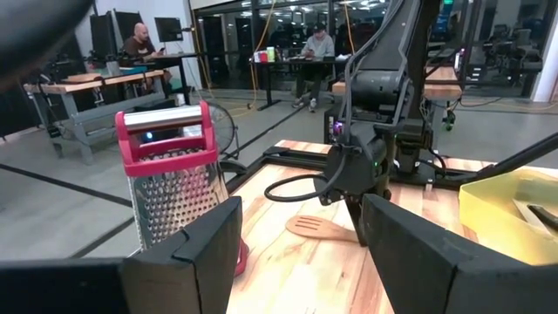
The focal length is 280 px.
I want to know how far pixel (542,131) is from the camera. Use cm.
308.7 centimeters.
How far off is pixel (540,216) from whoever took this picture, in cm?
51.0 centimeters.
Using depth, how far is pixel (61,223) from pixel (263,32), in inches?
155.3 inches.
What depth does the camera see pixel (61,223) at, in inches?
83.8 inches.
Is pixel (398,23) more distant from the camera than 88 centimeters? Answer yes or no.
No.
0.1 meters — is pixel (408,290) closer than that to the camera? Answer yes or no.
Yes.
